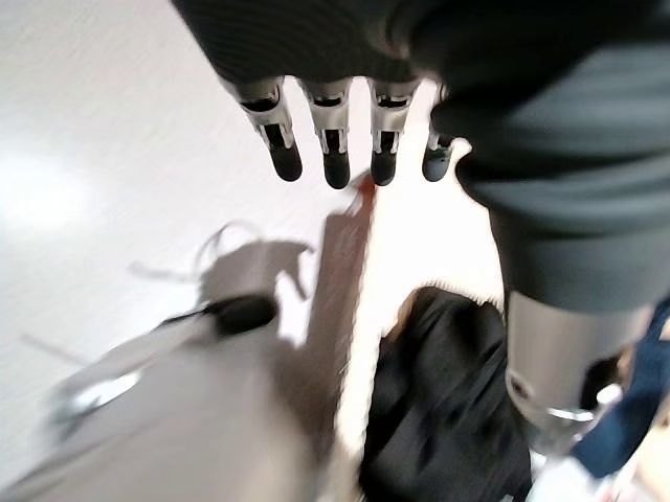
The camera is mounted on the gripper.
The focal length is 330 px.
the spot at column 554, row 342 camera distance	70 millimetres
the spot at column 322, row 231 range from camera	620 millimetres
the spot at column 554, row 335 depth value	69 millimetres
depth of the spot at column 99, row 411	95 millimetres
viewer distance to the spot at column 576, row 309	63 millimetres
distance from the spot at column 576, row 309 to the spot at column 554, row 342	11 millimetres
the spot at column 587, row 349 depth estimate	67 millimetres
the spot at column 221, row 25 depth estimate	64 millimetres
